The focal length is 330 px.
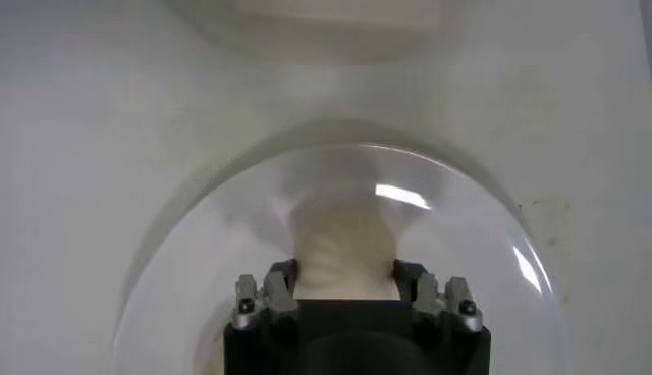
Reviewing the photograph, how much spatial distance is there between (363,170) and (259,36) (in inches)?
5.14

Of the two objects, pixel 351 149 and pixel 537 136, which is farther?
pixel 537 136

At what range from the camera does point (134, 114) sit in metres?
0.24

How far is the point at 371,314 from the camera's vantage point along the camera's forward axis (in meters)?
0.15

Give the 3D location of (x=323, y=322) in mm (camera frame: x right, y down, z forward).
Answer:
(-3, 60, 149)

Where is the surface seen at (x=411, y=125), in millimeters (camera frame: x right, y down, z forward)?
(65, -50, 266)

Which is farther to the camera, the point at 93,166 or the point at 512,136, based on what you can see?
the point at 512,136

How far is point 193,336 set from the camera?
0.751ft

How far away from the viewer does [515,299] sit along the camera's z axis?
261mm

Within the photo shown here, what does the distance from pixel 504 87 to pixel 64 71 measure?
1.111ft

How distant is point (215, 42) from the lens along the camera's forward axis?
0.25 meters

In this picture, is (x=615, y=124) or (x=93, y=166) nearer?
(x=93, y=166)

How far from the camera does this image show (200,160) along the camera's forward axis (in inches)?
9.64

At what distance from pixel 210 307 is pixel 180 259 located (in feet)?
0.13

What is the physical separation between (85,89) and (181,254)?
140 millimetres

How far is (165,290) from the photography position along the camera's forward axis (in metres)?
0.22

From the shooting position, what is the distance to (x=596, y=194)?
28.3 centimetres
